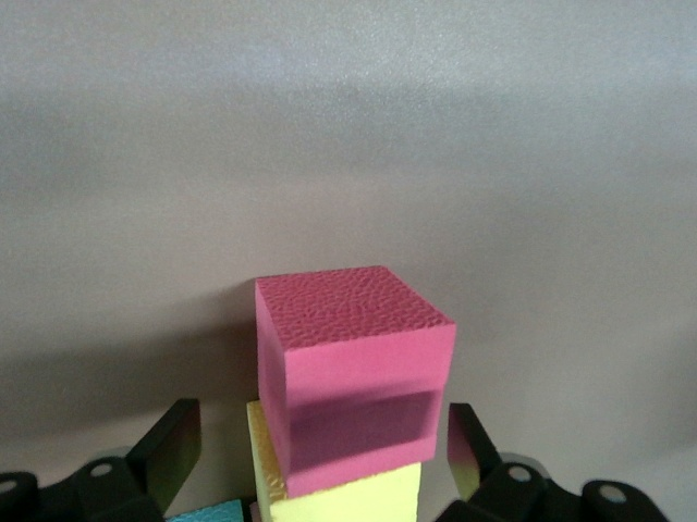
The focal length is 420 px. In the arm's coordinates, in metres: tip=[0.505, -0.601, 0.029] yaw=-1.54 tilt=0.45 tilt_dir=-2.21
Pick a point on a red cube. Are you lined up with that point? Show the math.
Red cube: pixel (351, 375)
Spot straight below the gripper: (325, 424)
Offset right in the picture ≈ 0.003 m
Offset up in the picture ≈ 0.037 m
Picture right, in the arm's axes = (cos(yaw), sin(yaw)) = (cos(-1.54), sin(-1.54)) = (0.031, -1.000)
Picture up, in the arm's axes = (-sin(yaw), cos(yaw)) = (1.000, 0.031)
Move = offset right × picture right + offset up × picture up = 0.003 × (0.031, -1.000) + 0.037 × (1.000, 0.031) = (0.037, -0.002) m
Goal = tip + move = (0.505, -0.601) + (0.037, -0.002) = (0.542, -0.603) m
Distance to move = √(0.037² + (-0.002)²) = 0.037 m
Lined up (within 0.02 m)? 0.037 ≥ 0.02, so no
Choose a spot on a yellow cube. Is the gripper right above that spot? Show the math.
Yellow cube: pixel (338, 495)
Spot straight below the gripper: (325, 424)
Offset right in the picture ≈ -0.001 m
Offset up in the picture ≈ -0.021 m
Picture right, in the arm's axes = (cos(yaw), sin(yaw)) = (cos(-1.54), sin(-1.54)) = (0.031, -1.000)
Picture up, in the arm's axes = (-sin(yaw), cos(yaw)) = (1.000, 0.031)
Move = offset right × picture right + offset up × picture up = -0.001 × (0.031, -1.000) + (-0.021) × (1.000, 0.031) = (-0.021, 0.000) m
Goal = tip + move = (0.505, -0.601) + (-0.021, 0.000) = (0.484, -0.601) m
Distance to move = √((-0.021)² + 0.000²) = 0.021 m
Lined up (within 0.02 m)? 0.021 ≥ 0.02, so no
